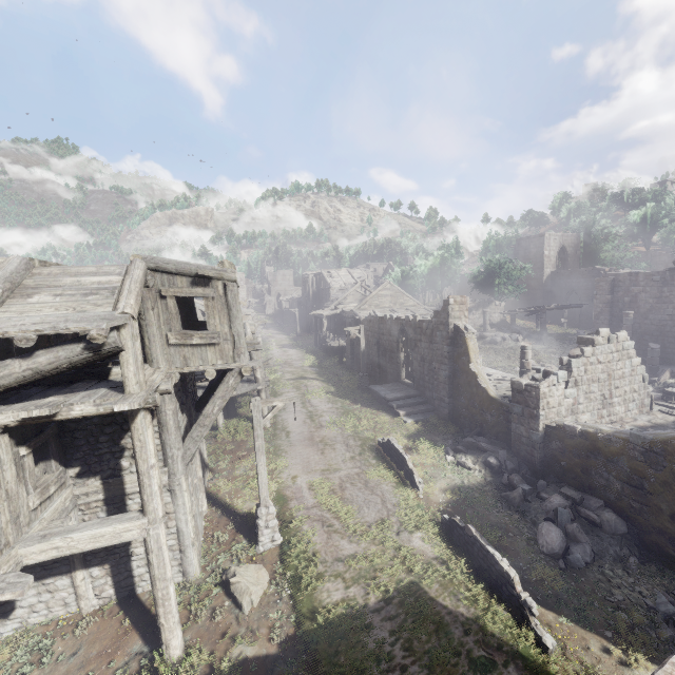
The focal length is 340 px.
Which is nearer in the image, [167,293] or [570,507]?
[167,293]

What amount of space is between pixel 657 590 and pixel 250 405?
40.5ft

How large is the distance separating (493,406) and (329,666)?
11.7m

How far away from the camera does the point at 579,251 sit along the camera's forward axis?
4175cm

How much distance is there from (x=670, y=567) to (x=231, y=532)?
43.6 ft

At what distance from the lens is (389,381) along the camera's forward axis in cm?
2553

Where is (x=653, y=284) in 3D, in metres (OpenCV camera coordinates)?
(24.07, -4.06, 25.72)

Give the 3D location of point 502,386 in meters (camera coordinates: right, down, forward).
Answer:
(9.69, 2.88, 19.81)

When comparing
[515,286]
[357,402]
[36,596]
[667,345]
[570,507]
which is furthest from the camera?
[515,286]

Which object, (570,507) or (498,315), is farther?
(498,315)

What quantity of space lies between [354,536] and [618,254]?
5021 cm

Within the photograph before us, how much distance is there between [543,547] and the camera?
10.3 meters

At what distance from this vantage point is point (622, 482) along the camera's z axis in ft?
35.1

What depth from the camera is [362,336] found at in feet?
80.4

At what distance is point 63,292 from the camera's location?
7.28 m

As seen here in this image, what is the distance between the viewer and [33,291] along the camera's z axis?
7203mm

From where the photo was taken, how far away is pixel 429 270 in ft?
158

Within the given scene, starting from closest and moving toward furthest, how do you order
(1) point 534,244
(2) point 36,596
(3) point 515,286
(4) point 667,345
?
(2) point 36,596 → (4) point 667,345 → (3) point 515,286 → (1) point 534,244

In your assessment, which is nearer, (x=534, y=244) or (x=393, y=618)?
(x=393, y=618)

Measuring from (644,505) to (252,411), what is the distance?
12.2 meters

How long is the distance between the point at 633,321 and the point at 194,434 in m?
33.2

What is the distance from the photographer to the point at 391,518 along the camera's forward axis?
37.8 ft

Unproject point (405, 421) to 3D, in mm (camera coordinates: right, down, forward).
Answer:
(3798, 4681, 18844)
